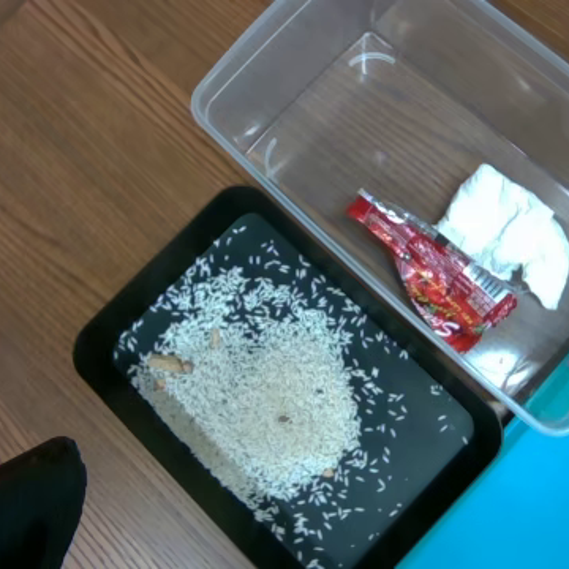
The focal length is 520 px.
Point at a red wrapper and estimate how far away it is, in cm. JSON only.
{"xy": [462, 299], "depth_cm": 36.3}
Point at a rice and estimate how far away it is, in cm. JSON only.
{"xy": [258, 410], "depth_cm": 39.6}
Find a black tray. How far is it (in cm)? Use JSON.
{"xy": [241, 199], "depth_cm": 41.4}
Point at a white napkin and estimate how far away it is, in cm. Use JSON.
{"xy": [497, 223], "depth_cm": 37.2}
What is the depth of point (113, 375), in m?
0.406
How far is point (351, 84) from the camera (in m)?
0.434
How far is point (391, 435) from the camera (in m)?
0.388
